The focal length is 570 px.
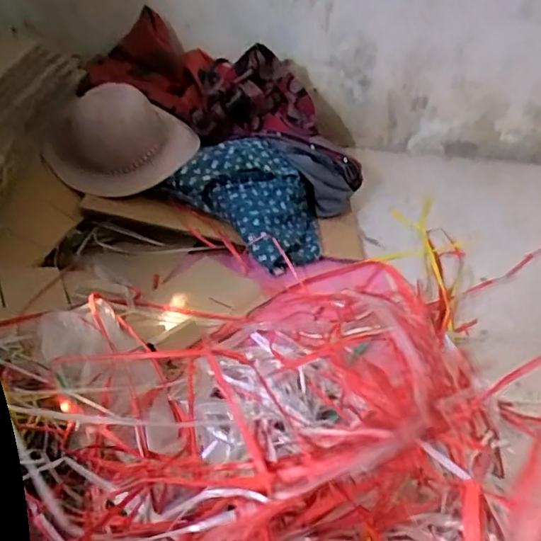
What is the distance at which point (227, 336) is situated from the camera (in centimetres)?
91.4

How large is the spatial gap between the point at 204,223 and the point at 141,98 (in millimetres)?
281

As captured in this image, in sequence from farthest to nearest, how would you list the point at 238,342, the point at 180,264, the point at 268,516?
the point at 180,264
the point at 238,342
the point at 268,516

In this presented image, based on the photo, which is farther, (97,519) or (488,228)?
(488,228)

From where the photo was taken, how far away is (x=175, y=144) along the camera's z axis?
1.135 meters

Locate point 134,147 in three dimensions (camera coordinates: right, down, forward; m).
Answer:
(-0.270, -0.243, 1.123)

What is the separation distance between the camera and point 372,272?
1088mm

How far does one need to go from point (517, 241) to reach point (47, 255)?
3.080ft

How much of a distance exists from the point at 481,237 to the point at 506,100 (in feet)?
1.621

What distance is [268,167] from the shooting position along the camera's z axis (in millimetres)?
1150

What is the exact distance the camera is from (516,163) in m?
1.512

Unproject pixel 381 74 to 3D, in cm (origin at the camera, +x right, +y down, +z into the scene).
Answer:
(28.0, -49.4, 143.1)

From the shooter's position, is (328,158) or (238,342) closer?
(238,342)

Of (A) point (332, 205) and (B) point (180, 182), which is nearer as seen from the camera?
(B) point (180, 182)

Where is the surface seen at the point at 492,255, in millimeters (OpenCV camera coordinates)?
(458, -31, 1169)

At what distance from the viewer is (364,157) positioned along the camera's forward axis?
1.483 meters

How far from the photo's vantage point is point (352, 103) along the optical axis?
4.799 feet

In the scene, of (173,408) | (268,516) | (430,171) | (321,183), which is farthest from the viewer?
(430,171)

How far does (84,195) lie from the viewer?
3.570 ft

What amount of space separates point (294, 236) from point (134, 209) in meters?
0.308

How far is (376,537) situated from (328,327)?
39.6 cm

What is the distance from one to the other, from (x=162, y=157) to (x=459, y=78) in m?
0.829

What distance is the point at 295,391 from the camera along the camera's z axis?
2.622ft
